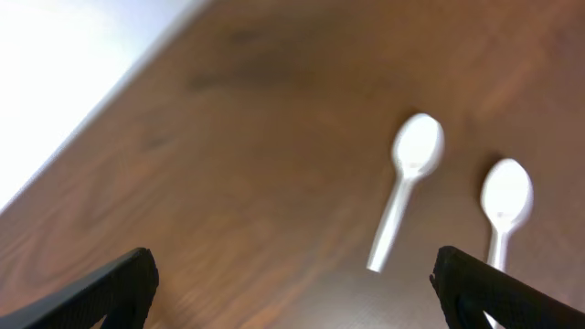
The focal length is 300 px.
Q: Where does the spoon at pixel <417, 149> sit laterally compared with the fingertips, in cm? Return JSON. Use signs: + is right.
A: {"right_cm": 13.3}
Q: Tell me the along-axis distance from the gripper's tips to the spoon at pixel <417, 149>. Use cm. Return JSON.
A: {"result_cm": 22.0}
